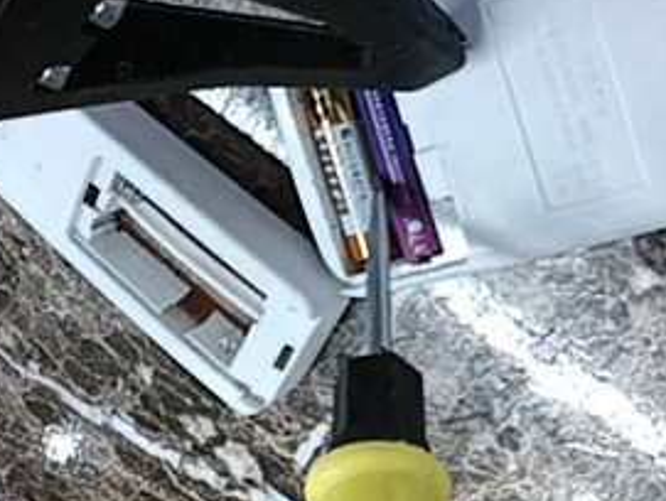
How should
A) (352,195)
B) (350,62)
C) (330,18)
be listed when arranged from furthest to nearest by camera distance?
(352,195)
(350,62)
(330,18)

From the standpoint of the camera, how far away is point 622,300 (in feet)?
0.510

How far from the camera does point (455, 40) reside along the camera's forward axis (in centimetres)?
13.1

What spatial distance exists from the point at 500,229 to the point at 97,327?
0.124 metres

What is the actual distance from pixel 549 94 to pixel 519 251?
0.028 m

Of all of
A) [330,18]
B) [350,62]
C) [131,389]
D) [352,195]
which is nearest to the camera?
[330,18]

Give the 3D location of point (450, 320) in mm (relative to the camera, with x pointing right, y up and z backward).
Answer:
(24, -15, -173)

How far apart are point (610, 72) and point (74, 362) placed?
0.168m

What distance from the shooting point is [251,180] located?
18.7cm

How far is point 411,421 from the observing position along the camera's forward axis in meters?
0.111

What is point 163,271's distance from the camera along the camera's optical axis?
0.184 m

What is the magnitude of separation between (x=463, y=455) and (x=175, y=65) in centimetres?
10.6

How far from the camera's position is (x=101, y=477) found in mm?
239

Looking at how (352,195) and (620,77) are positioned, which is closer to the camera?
(620,77)

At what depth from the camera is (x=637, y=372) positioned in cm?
15.8

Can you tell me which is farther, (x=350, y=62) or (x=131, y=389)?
(x=131, y=389)

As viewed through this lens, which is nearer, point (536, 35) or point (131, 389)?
point (536, 35)

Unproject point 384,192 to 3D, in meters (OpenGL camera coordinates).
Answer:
(0.009, 0.011, -0.154)

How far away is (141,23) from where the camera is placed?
0.410 feet

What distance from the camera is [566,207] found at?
13.7 cm

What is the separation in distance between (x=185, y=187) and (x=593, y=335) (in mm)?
88

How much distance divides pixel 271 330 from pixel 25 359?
0.108 meters

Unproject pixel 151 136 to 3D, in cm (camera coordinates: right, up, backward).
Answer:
(-3.9, 2.4, -17.8)
